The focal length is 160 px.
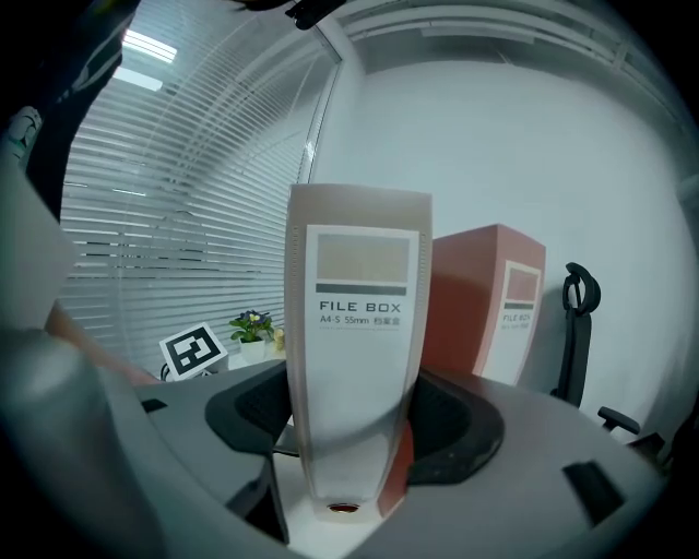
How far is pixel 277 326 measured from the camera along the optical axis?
0.584 m

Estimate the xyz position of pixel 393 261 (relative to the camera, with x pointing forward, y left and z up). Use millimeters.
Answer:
(63, -17, 7)

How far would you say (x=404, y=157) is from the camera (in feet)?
2.343

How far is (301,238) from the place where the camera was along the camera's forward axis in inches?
2.42

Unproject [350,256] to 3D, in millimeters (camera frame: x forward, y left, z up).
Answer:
(62, 0, 9)

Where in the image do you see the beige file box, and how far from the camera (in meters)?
(357, 326), 0.064 meters

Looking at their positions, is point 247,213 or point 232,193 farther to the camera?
point 247,213

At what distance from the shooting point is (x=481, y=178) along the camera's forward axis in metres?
0.566

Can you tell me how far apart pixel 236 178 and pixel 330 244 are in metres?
0.556

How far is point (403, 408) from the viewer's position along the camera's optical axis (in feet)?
0.226

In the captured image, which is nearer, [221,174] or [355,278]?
[355,278]

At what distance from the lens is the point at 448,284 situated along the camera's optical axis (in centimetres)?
10.4

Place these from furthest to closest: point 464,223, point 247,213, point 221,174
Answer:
point 464,223 → point 247,213 → point 221,174

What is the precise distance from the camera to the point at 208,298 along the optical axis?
0.374 m

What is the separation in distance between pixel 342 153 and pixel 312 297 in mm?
1025

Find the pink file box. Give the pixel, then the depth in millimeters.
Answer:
[481, 306], 73 millimeters

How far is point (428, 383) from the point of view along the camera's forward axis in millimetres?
62

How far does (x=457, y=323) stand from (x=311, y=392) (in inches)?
3.52

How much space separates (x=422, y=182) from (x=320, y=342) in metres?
0.861
